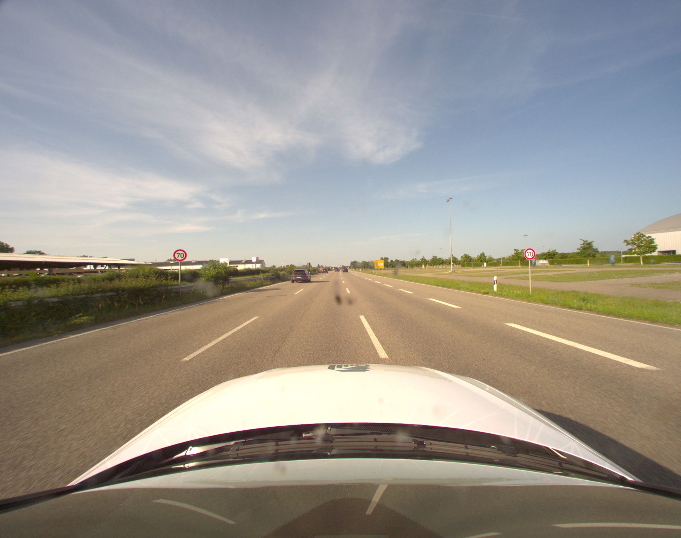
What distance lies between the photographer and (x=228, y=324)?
7227mm

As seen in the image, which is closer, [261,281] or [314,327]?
[314,327]

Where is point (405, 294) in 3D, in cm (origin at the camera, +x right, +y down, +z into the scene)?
(350, 157, 1480)

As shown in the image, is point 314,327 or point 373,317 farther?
point 373,317

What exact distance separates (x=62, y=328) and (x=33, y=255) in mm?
88003

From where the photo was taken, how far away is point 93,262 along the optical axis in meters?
64.4

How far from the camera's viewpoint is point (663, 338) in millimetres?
5367

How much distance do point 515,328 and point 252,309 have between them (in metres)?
8.57

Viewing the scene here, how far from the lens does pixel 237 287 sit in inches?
747

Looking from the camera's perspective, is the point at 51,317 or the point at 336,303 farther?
the point at 336,303

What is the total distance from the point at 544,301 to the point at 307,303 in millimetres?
10132

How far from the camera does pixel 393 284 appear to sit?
23988 millimetres

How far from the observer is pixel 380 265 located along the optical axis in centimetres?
6846

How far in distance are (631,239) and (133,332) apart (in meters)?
80.2

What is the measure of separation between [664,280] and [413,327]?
33085 mm

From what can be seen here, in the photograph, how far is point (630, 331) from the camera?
5.97 m

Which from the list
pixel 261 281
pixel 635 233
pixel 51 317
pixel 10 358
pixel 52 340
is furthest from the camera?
pixel 635 233

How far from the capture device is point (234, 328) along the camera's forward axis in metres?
6.75

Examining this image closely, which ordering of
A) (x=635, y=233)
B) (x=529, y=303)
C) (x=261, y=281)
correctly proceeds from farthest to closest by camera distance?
(x=635, y=233)
(x=261, y=281)
(x=529, y=303)

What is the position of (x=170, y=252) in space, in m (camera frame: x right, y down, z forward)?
(-8.39, -0.73, 12.23)

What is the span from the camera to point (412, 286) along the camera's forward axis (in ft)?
68.1

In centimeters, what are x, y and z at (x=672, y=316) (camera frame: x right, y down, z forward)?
(877, 130, 683)

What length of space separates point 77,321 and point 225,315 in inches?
141
